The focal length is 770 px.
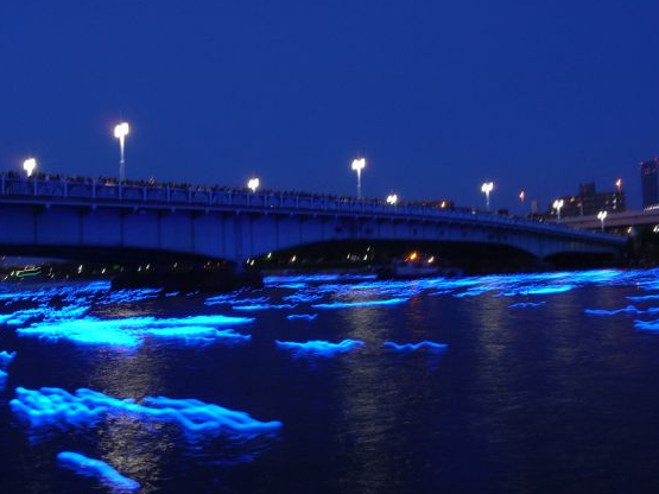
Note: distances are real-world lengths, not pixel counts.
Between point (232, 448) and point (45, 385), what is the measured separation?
257 inches

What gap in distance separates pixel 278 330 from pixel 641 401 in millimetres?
13956

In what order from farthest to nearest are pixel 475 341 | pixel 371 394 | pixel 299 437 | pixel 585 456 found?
1. pixel 475 341
2. pixel 371 394
3. pixel 299 437
4. pixel 585 456

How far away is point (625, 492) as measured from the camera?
247 inches

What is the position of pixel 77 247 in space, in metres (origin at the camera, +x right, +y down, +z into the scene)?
(-13.19, 0.03, 40.64)

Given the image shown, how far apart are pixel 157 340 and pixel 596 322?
11711 millimetres

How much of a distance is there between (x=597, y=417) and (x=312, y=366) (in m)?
6.45

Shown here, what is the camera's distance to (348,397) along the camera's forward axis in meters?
11.0

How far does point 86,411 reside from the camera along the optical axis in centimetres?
1076

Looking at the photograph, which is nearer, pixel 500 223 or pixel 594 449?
pixel 594 449

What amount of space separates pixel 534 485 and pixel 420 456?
1392 mm

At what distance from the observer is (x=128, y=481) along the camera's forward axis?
724cm

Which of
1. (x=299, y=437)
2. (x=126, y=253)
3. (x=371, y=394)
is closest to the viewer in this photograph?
(x=299, y=437)

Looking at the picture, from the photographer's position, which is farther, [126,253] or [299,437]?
[126,253]

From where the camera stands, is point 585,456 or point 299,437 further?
point 299,437

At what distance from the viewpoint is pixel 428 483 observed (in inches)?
267

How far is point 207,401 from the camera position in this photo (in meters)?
11.2

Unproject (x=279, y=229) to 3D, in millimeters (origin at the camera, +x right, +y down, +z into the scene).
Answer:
(-3404, -1173, 52739)

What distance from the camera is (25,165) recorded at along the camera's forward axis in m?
47.6

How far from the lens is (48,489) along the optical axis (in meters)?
7.10

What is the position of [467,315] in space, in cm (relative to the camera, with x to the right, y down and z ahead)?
(448, 222, 2497)

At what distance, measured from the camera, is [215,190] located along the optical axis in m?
48.7

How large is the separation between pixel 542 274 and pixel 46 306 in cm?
4116
